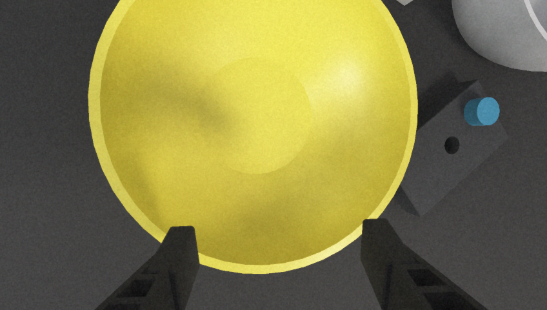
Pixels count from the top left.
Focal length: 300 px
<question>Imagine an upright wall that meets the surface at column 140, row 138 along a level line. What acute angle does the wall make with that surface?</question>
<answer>41 deg</answer>
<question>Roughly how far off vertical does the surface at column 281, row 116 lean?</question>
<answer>90 deg</answer>
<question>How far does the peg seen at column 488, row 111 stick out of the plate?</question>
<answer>10 millimeters</answer>
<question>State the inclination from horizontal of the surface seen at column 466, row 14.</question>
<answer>69 deg</answer>
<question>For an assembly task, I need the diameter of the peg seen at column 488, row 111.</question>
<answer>18 millimeters</answer>
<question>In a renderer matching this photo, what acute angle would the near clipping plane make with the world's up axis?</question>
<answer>76 deg</answer>
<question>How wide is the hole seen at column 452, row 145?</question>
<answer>12 millimeters</answer>
